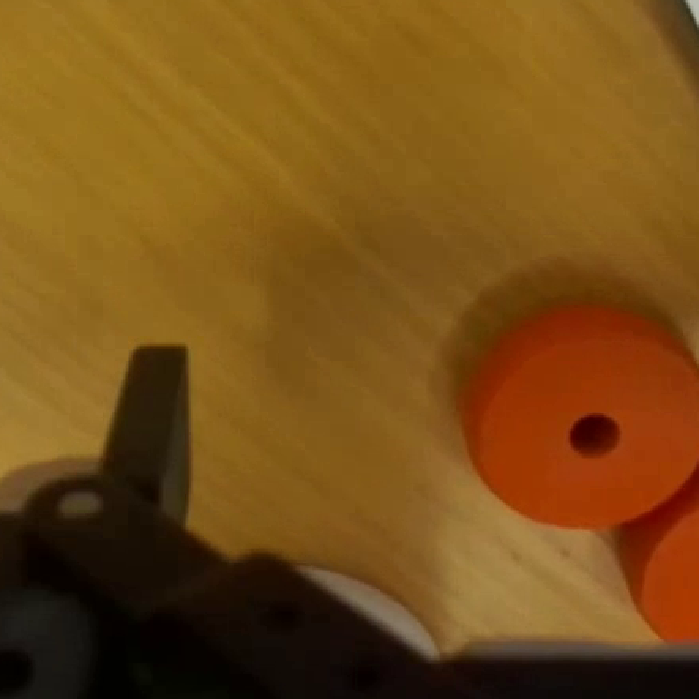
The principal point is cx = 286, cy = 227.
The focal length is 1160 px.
Prompt: Relative to the camera, what is the 3D location of the orange disc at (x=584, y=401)? Give three values in centimetres along the axes x right, y down, z forward.
Response: (4.5, 2.6, 17.2)

